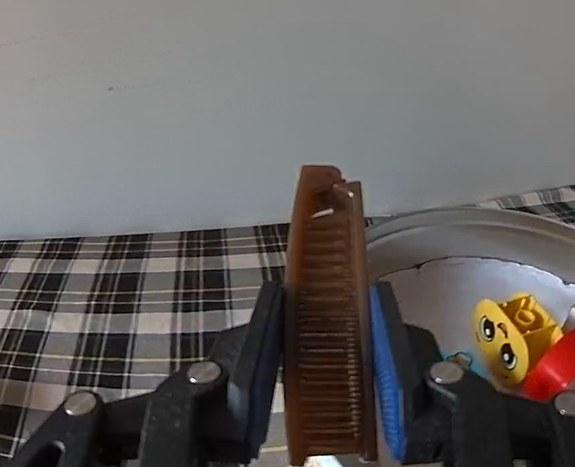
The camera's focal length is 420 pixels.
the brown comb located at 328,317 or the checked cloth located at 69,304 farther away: The checked cloth
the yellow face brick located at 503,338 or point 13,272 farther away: Point 13,272
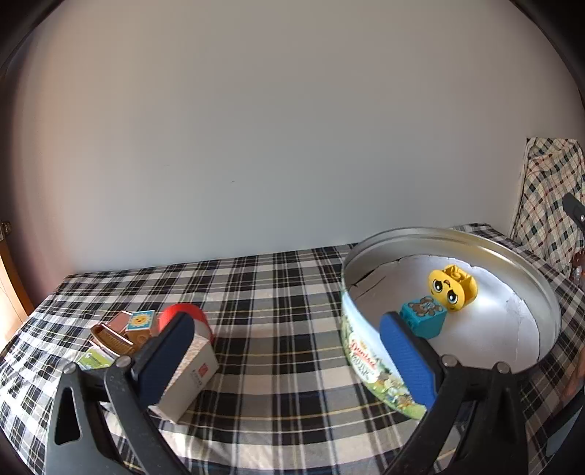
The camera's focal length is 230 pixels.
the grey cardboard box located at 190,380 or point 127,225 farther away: Point 127,225
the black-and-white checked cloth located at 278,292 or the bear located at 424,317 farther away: The black-and-white checked cloth
